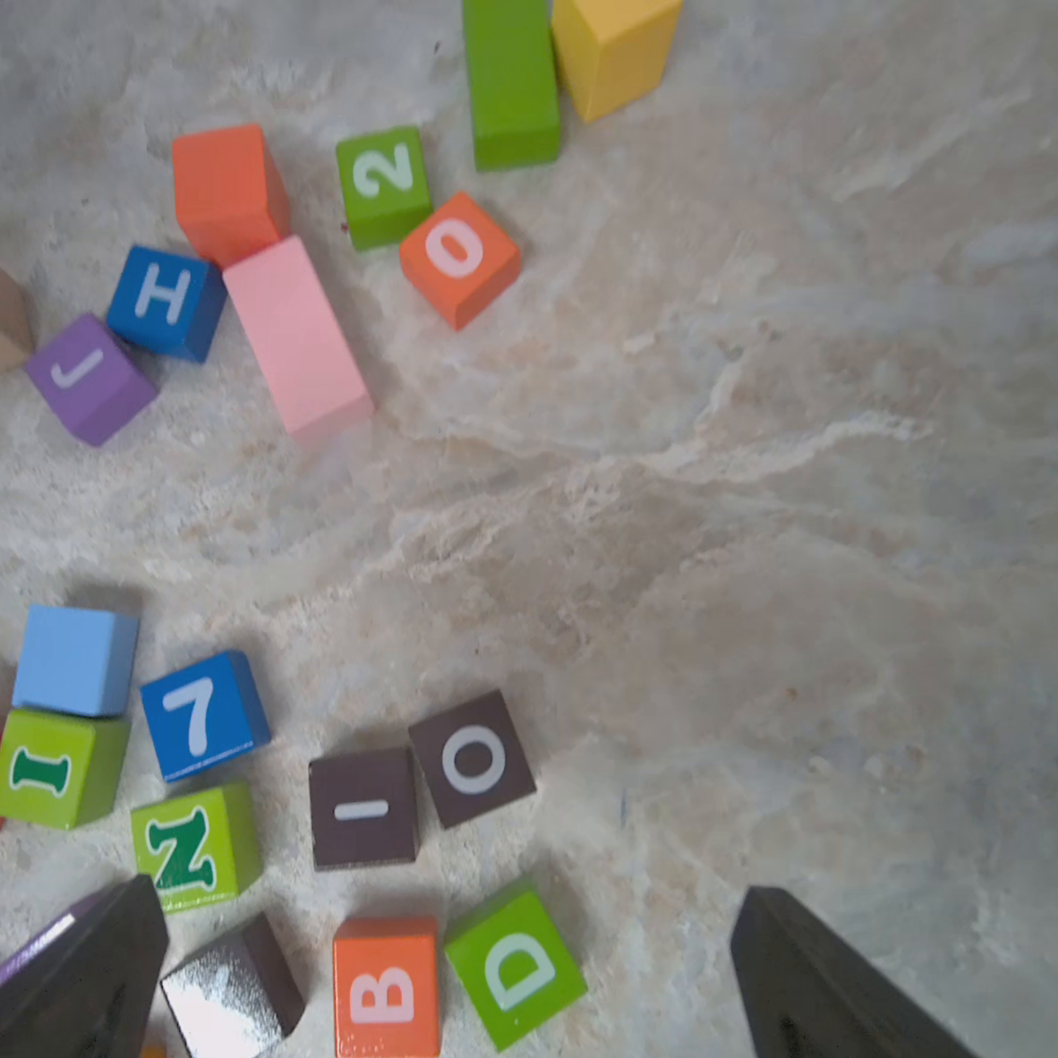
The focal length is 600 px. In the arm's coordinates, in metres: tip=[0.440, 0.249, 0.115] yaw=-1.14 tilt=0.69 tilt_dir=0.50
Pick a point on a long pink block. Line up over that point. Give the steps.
Long pink block: at (277, 293)
Spot straight below the gripper: (465, 824)
Error right in the picture ≈ -0.064 m
Error up in the picture ≈ 0.160 m
Picture right, in the arm's axes = (cos(yaw), sin(yaw)) = (cos(-1.14), sin(-1.14)) = (0.418, -0.909)
Picture up, in the arm's axes = (-sin(yaw), cos(yaw)) = (0.909, 0.418)
Move = error right × picture right + error up × picture up = -0.064 × (0.418, -0.909) + 0.160 × (0.909, 0.418) = (0.119, 0.125) m
Goal = tip + move = (0.440, 0.249) + (0.119, 0.125) = (0.559, 0.374) m
Length of the move = √(0.119² + 0.125²) = 0.173 m
Lined up before moving (within 0.02 m)? 0.173 ≥ 0.02, so no
